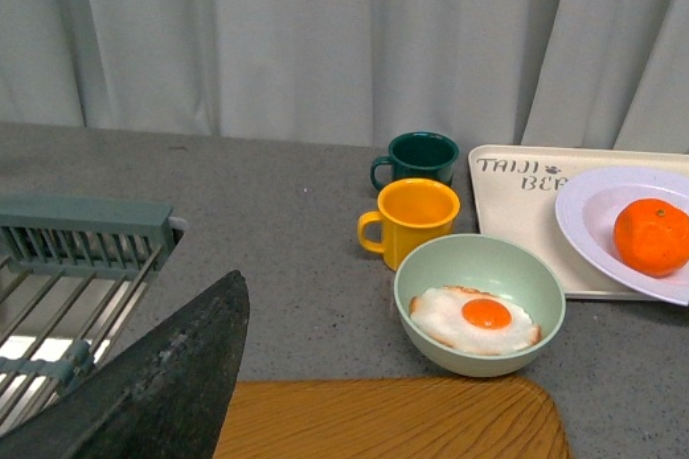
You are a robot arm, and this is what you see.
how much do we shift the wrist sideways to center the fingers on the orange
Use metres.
0.213 meters right
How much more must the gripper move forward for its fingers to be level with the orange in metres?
0.327 meters
